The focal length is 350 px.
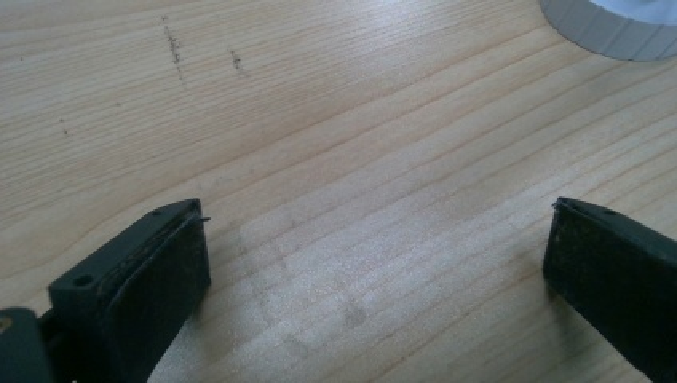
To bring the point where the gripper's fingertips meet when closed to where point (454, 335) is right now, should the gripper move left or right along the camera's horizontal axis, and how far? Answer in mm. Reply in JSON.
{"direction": "right", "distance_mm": 20}

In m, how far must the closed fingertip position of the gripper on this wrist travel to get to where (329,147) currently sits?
0.025

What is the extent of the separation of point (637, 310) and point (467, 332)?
0.036 meters

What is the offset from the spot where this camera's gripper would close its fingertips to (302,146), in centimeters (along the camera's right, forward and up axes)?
(-2.2, 0.1, 2.3)

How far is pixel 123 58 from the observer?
13.3cm

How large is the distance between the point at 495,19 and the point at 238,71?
106mm

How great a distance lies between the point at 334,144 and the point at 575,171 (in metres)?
0.078

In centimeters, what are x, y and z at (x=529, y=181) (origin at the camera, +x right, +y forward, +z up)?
(6.0, 10.8, 0.3)

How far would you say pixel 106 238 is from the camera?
10.1 centimetres

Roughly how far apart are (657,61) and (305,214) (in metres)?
0.145

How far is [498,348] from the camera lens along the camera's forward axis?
87 mm

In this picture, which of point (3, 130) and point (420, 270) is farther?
point (3, 130)

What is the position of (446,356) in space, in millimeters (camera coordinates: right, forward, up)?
(27, 86, -41)

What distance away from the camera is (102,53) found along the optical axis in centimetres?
13.5

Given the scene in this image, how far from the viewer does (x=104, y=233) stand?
101 mm

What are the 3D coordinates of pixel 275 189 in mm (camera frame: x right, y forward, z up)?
(-20, 108, 1)

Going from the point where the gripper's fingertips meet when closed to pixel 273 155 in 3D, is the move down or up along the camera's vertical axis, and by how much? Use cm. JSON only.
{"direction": "up", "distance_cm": 1.9}

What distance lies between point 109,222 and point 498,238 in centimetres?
11.5

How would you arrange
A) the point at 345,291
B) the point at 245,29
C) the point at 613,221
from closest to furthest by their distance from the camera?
the point at 613,221 → the point at 345,291 → the point at 245,29

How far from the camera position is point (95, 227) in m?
0.102

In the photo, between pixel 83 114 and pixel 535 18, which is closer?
pixel 83 114

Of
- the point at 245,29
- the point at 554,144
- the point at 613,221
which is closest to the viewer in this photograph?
the point at 613,221

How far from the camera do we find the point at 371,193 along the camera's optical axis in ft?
0.350

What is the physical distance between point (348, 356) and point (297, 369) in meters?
0.013

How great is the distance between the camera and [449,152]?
4.46 inches

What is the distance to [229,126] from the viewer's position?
0.118 m

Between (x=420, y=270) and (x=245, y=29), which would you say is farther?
(x=245, y=29)
